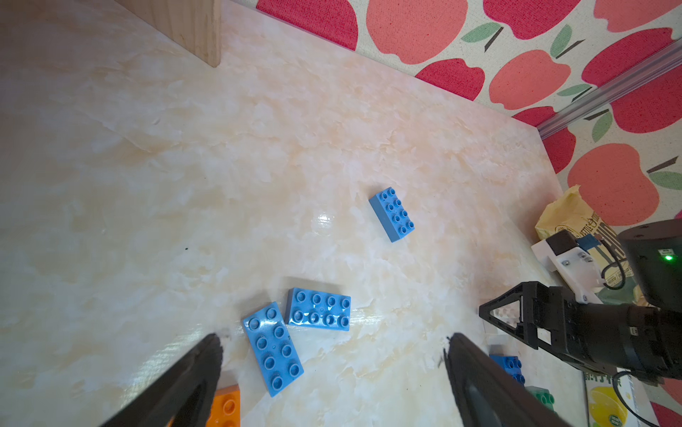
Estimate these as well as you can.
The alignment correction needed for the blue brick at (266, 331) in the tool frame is 2.5 inches left and 3.9 inches down.
